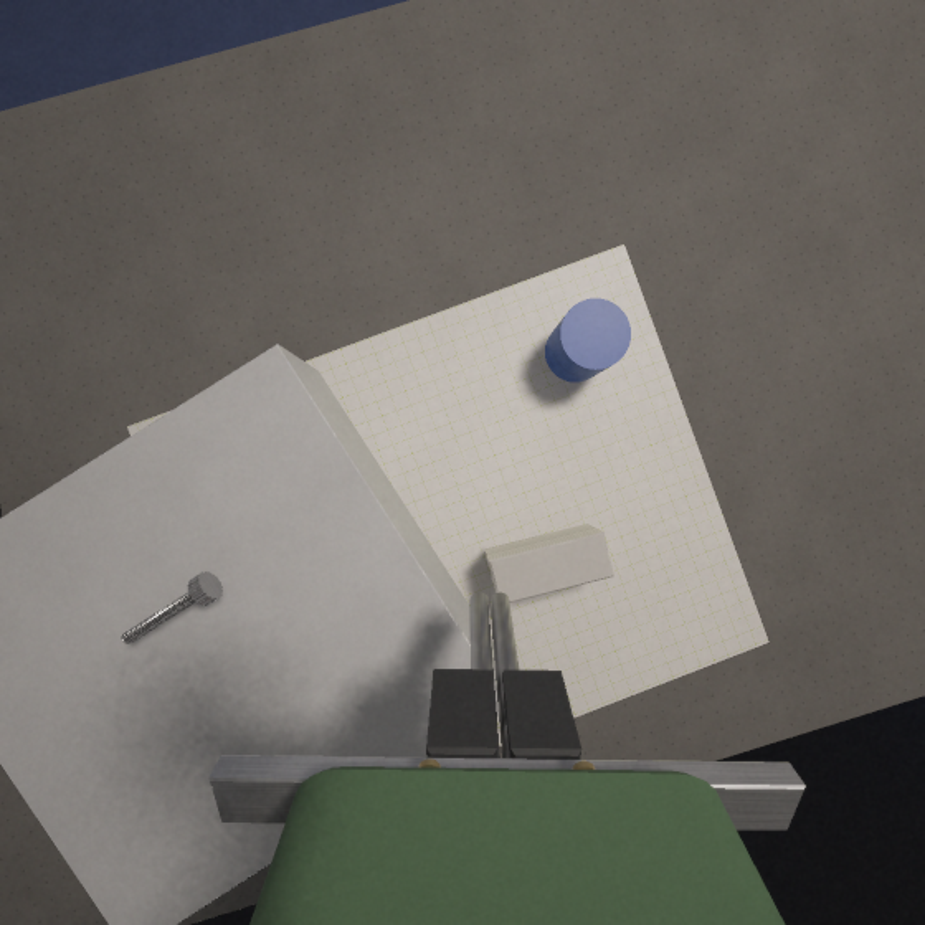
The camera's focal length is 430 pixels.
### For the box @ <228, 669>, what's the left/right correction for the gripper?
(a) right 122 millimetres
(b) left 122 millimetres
(b) left 122 millimetres

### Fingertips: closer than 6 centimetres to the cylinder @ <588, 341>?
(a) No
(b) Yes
(a) No

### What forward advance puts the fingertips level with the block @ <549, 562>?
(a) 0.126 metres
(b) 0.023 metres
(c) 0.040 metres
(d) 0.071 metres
(d) 0.071 metres

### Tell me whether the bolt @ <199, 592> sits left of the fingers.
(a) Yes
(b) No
(a) Yes

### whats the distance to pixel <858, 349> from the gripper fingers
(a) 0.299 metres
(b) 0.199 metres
(a) 0.299 metres

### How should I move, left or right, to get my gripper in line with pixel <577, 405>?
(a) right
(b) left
(a) right

